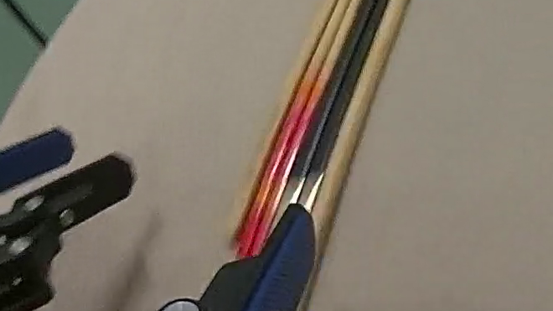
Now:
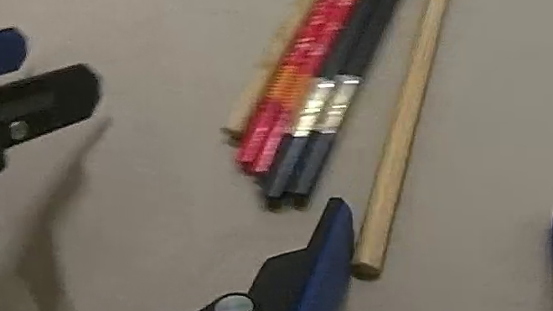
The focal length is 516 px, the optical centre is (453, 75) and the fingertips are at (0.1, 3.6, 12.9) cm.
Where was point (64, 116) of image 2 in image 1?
[103, 201]
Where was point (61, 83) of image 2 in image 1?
[98, 173]
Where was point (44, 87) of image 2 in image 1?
[84, 178]
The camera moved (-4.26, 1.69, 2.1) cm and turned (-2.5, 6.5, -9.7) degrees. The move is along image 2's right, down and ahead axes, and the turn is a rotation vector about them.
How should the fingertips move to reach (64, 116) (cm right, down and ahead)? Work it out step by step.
Match in image 1: (103, 201)
Lens distortion: too large to triangulate
Depth by eye ~ 12.5 cm
Right of the camera ~ -12.0 cm
Down from the camera ~ 1.3 cm
From the fingertips = (right, down, depth) - fingertips = (-12.0, 1.3, 12.5) - (0.1, 3.6, 12.9) = (-12.1, -2.3, -0.4) cm
Would the fingertips close on that exact spot? no
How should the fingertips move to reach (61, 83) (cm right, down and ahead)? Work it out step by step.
Match in image 1: (98, 173)
Lens distortion: too large to triangulate
Depth by eye ~ 12.4 cm
Right of the camera ~ -12.0 cm
Down from the camera ~ 0.2 cm
From the fingertips = (right, down, depth) - fingertips = (-12.0, 0.2, 12.4) - (0.1, 3.6, 12.9) = (-12.1, -3.4, -0.5) cm
Would the fingertips close on that exact spot? no
